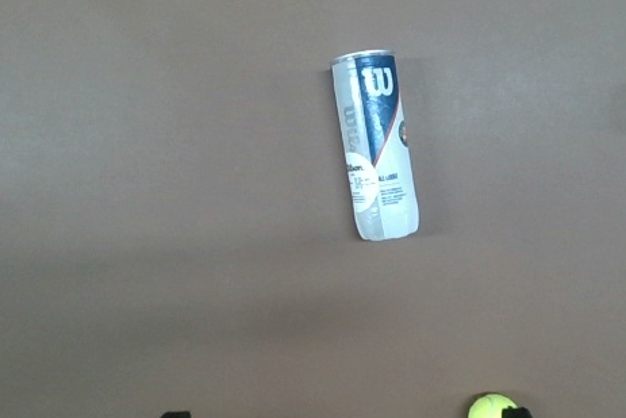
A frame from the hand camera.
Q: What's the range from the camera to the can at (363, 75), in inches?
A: 22.1 in
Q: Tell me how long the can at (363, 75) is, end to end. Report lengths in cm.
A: 20.5 cm
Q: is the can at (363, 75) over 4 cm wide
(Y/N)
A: Y
